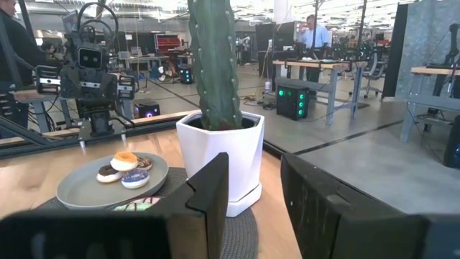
<question>Is the orange-topped donut at (125, 157) on the left or right of the gripper as seen in the photo?</question>
<answer>left</answer>
<question>the depth at the orange-topped donut at (125, 157)? Measure in mm.</question>
<answer>roughly 469 millimetres</answer>
